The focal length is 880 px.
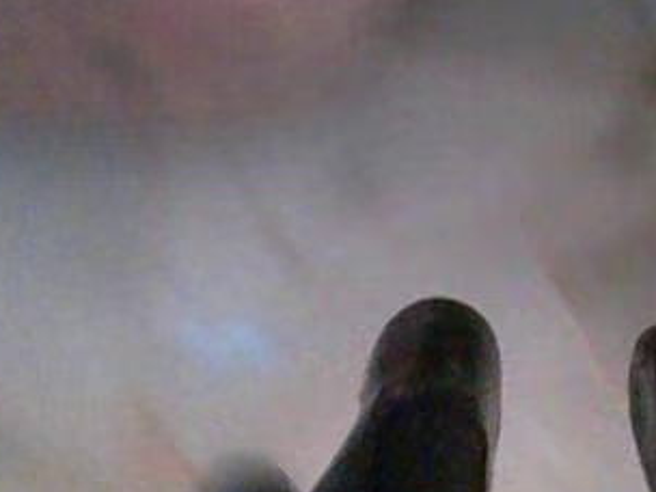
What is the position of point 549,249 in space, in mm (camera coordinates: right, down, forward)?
(159, 2, 617)

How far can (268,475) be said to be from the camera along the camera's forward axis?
60.3 cm

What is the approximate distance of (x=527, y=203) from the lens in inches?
24.41

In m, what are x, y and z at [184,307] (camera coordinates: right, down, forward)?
(-0.095, 0.042, 0.611)

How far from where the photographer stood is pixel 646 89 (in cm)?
63.7

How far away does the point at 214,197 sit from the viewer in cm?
61.5

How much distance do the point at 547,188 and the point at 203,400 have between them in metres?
0.283

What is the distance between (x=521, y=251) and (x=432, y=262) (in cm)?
6.5

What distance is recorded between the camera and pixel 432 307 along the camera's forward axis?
0.095 metres

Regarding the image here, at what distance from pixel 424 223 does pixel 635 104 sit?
7.27 inches

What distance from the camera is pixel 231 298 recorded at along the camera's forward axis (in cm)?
61.2

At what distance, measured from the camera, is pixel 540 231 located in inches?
24.33

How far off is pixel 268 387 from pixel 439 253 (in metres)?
0.151

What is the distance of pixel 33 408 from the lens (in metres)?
0.605

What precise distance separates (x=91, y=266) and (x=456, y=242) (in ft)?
0.813

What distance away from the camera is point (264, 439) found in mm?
605

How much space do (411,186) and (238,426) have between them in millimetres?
204

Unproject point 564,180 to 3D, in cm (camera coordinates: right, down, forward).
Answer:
(17.2, -4.8, 62.3)
